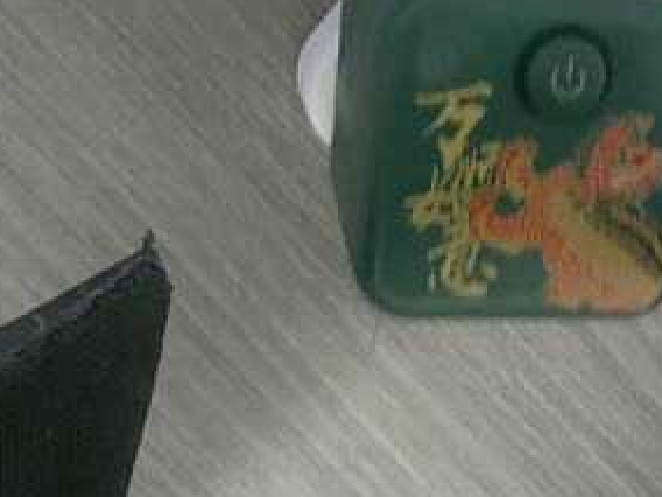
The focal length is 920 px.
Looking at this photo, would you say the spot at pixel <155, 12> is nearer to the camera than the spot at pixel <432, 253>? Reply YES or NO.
NO
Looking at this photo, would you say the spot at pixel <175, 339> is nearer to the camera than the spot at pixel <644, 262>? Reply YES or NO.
NO
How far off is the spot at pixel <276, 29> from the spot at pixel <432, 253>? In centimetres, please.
approx. 10.0 centimetres
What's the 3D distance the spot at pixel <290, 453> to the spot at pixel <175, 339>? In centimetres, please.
approx. 4.2 centimetres
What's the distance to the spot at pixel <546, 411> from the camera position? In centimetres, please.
approx. 25.1 centimetres
